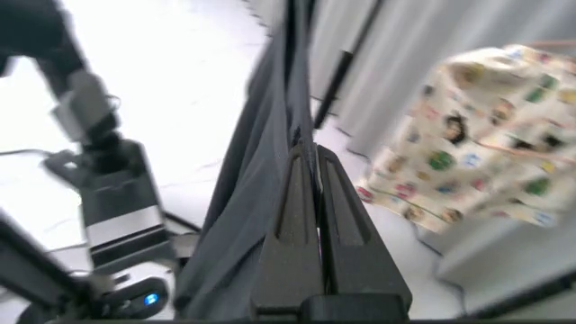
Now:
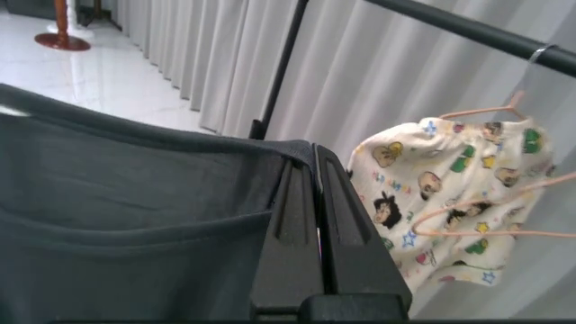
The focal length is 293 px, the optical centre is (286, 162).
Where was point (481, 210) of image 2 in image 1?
[550, 146]
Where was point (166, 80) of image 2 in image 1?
[253, 17]
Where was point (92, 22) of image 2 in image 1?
out of view
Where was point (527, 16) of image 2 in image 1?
out of view
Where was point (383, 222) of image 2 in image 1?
[451, 139]
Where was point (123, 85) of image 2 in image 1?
[215, 19]
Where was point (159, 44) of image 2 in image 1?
out of view
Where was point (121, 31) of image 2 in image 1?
out of view
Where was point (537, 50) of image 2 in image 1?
out of view
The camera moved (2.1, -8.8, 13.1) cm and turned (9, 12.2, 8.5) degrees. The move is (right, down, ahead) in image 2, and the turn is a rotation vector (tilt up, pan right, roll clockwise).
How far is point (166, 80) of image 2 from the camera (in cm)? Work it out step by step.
Match in image 1: (253, 17)
Lens distortion: small
Corrected for the turn = (253, 17) rotated by (-9, -12.2, -8.5) degrees = (173, 75)
Disparity in x = 173 - 166 = 7 px, too small to triangulate
Estimated depth ≈ 260.9 cm
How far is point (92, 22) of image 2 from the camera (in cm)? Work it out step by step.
Match in image 1: out of view, so can't triangulate
Estimated depth ≈ 321.0 cm
